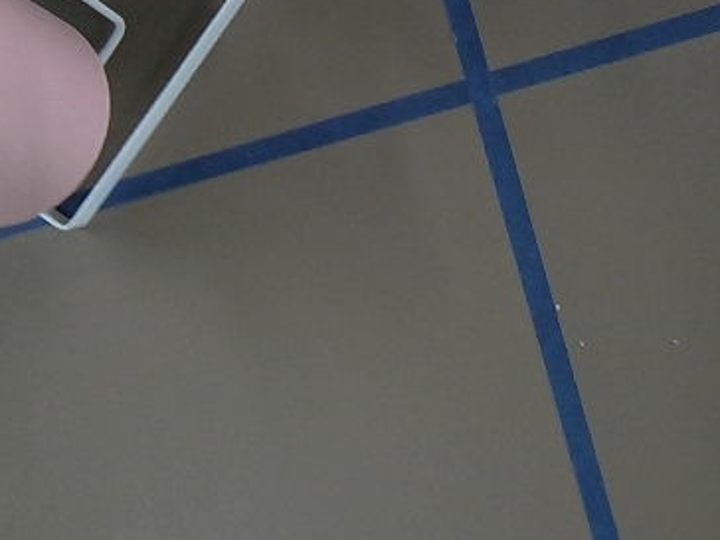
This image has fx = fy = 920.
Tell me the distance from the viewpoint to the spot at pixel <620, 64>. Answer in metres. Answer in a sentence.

That's 0.34 m.

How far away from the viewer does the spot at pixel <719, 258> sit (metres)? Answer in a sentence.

That's 0.35 m.

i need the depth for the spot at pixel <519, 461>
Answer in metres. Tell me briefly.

About 0.36 m from the camera.

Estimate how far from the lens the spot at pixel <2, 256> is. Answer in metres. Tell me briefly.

0.38 m or so.

